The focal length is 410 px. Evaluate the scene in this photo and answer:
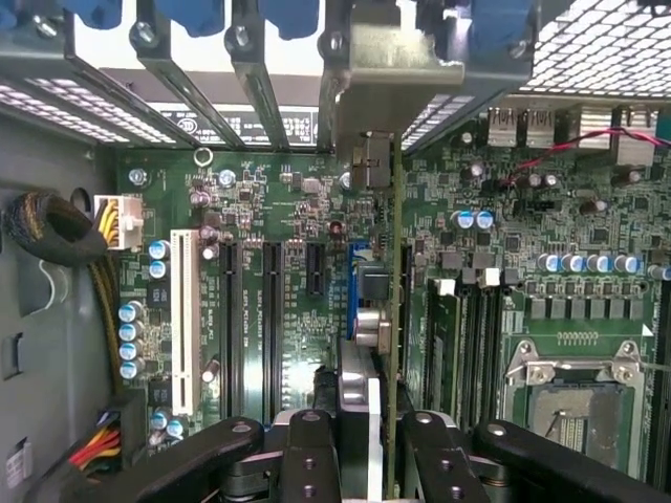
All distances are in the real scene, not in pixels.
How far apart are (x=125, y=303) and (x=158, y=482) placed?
5.52 inches

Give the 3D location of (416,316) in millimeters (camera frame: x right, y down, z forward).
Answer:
(41, 30, 206)

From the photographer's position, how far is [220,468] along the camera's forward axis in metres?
0.090

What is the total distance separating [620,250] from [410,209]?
4.41 inches

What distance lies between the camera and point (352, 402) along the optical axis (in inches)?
4.38

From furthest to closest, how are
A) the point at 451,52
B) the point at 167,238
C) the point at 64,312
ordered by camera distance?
the point at 167,238
the point at 64,312
the point at 451,52

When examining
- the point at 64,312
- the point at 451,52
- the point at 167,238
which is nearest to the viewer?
the point at 451,52

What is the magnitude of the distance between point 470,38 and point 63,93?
0.107m

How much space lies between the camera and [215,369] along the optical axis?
198mm

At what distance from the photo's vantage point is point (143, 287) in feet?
0.651

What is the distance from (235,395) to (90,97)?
0.144 meters

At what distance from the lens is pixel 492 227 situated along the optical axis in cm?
20.5

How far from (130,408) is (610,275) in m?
0.244

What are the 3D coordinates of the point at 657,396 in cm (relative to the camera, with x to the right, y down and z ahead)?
(17.0, 7.4, 21.5)

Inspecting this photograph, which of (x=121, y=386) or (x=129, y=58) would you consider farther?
(x=121, y=386)

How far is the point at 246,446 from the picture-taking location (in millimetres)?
93

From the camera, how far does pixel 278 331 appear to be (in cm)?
19.9

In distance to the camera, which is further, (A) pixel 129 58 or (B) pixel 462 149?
(B) pixel 462 149

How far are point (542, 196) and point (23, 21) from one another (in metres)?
0.208

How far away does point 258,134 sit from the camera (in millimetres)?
168

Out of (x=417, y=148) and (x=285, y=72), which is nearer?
(x=285, y=72)

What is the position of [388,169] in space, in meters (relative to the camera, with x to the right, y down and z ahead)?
(0.016, -0.025, 0.119)

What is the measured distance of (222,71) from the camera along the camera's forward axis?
98 mm
